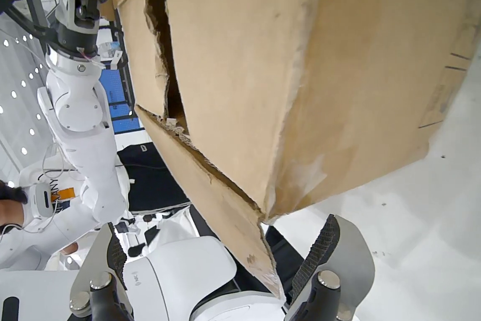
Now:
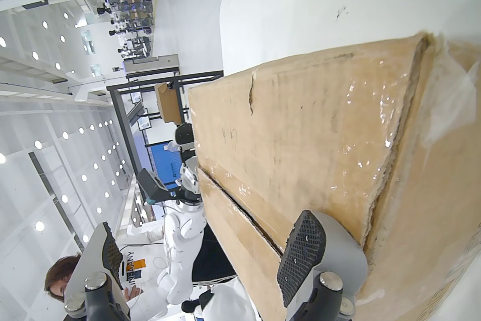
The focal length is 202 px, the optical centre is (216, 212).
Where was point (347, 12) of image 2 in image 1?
out of view
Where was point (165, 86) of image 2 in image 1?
out of view
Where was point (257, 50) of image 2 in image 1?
out of view
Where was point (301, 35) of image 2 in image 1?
out of view
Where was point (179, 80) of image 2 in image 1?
out of view
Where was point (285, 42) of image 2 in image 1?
out of view
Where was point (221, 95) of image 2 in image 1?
out of view
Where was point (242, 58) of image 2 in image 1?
out of view
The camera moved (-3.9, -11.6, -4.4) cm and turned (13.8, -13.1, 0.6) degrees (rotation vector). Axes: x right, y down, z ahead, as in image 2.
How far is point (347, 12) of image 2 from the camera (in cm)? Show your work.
In image 1: out of view, so can't triangulate
Estimated depth ~ 17.7 cm
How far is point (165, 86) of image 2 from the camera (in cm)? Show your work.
In image 1: out of view, so can't triangulate
Estimated depth ~ 120.2 cm
